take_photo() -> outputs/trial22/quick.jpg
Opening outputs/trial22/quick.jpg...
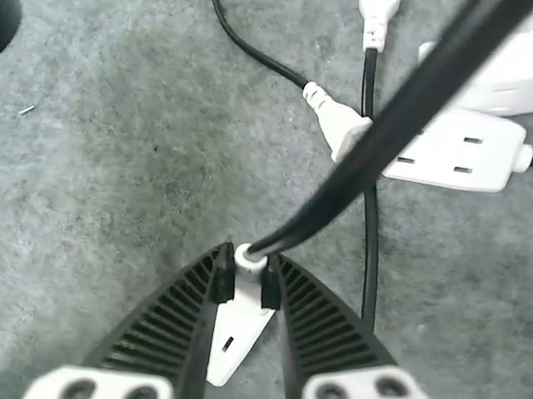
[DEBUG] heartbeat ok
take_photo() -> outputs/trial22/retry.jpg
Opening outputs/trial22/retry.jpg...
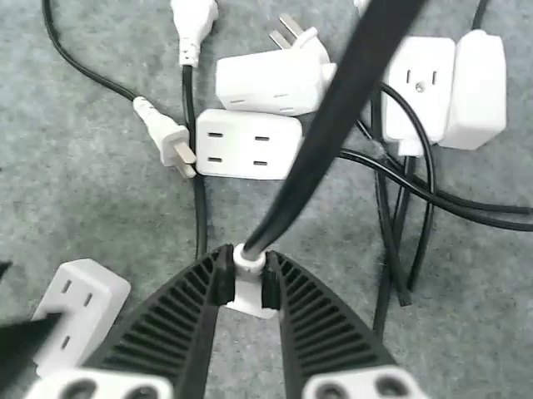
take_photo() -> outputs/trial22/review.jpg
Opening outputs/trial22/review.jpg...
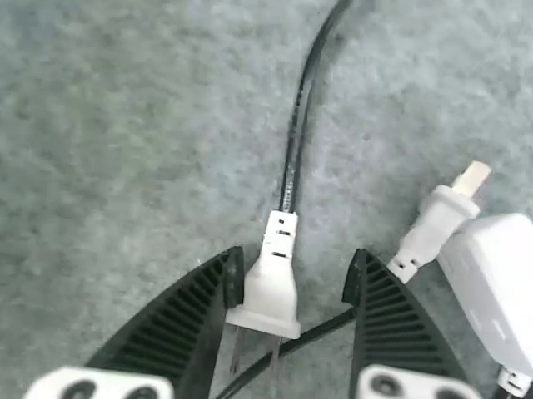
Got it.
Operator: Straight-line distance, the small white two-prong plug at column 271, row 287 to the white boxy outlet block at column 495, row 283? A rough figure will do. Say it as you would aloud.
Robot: Seventy-three millimetres
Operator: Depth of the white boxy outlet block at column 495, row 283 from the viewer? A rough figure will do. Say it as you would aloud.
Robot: One hundred twenty-one millimetres
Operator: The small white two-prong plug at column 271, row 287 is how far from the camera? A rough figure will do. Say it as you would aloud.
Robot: One hundred thirty-three millimetres
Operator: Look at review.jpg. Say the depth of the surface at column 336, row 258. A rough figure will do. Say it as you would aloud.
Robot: One hundred forty-three millimetres
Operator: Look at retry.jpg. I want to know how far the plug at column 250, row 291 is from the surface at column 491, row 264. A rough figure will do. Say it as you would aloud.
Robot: One hundred twenty-seven millimetres
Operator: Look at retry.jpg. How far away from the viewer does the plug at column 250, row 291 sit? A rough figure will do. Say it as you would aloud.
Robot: One hundred twenty-nine millimetres
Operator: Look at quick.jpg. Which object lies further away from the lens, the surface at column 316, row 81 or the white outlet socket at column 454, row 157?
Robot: The surface at column 316, row 81
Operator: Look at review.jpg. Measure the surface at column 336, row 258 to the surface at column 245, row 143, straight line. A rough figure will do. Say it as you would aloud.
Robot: Fifty-five millimetres
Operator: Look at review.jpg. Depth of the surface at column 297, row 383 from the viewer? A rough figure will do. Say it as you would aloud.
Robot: One hundred forty-one millimetres
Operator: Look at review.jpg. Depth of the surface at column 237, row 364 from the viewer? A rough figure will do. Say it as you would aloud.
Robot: One hundred thirty-nine millimetres
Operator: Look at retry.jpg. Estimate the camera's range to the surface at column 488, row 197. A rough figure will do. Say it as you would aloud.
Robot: One hundred eighty-seven millimetres
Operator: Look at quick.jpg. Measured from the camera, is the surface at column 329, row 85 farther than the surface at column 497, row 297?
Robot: Yep
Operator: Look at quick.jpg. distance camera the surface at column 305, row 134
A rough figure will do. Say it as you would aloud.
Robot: One hundred eighty-two millimetres
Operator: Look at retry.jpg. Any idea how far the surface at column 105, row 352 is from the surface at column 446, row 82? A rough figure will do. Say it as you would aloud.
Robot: One hundred seventy-five millimetres
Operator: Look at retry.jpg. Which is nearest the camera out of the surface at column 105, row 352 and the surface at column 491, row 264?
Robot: The surface at column 105, row 352
